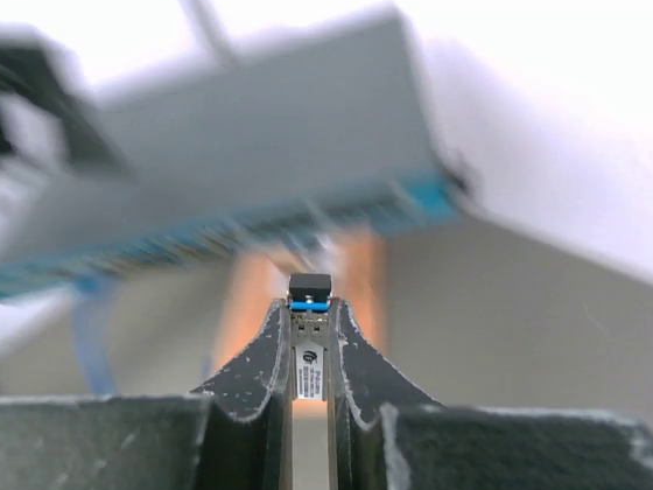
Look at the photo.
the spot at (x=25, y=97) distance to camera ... 33 cm
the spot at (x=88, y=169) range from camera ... 35 cm
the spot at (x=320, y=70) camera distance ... 48 cm
